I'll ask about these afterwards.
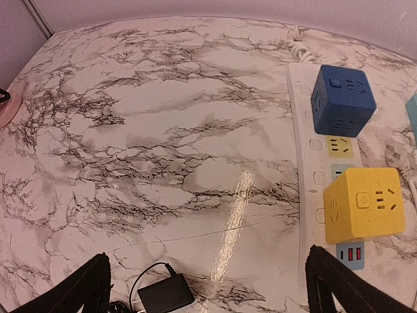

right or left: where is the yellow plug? right
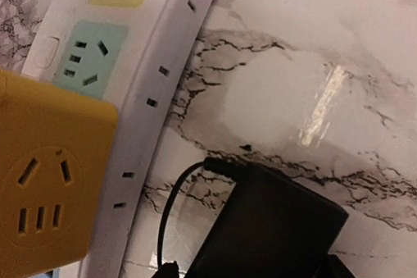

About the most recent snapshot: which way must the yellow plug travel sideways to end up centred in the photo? right
